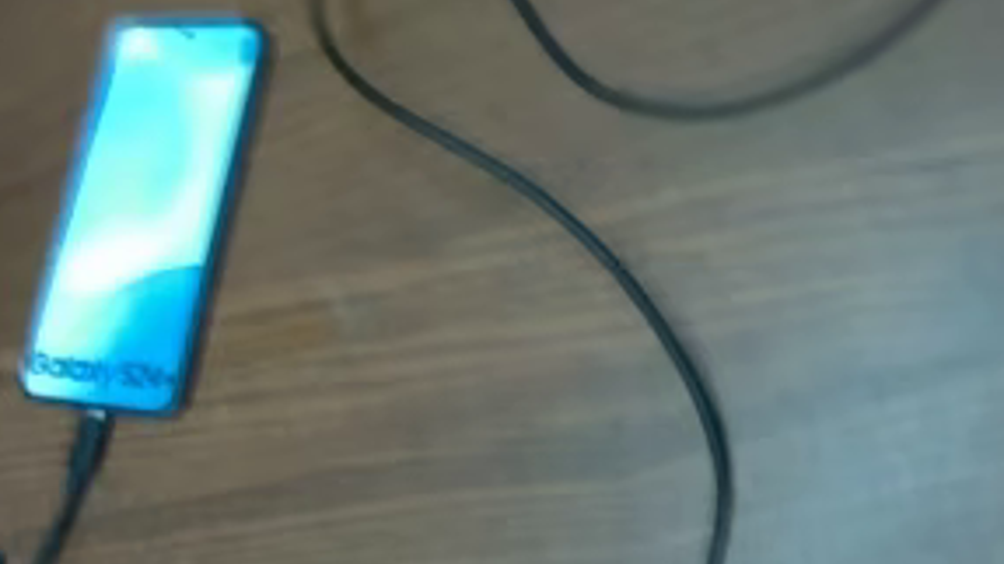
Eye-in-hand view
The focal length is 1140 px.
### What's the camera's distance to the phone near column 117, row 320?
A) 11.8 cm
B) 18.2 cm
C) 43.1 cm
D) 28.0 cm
C

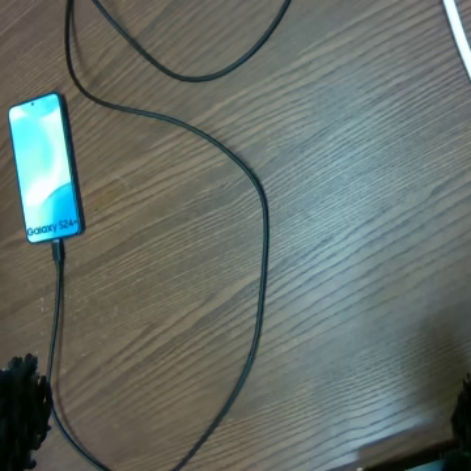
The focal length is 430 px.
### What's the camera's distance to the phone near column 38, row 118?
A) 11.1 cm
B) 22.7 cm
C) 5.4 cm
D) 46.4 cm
D

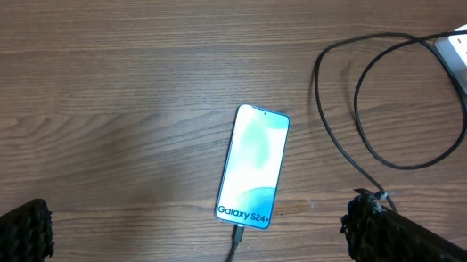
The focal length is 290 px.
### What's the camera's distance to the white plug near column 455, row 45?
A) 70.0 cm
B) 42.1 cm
B

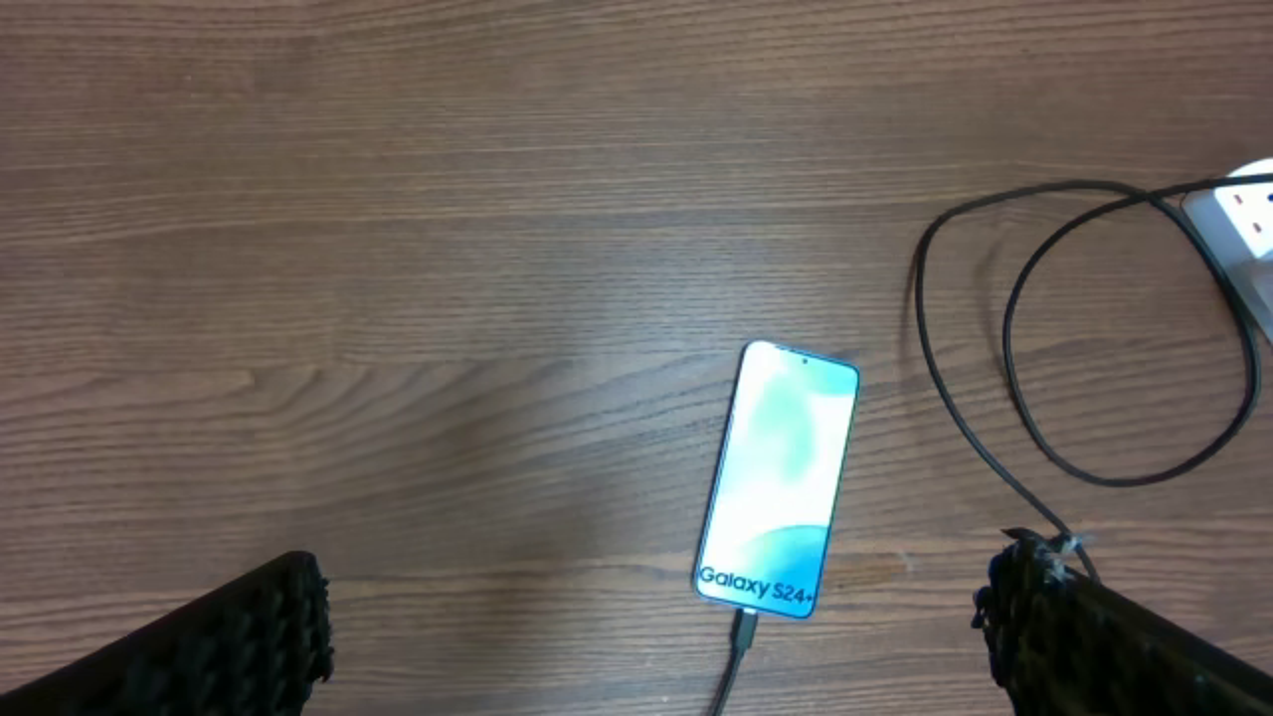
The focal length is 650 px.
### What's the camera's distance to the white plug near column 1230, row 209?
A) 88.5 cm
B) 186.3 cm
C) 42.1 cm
C

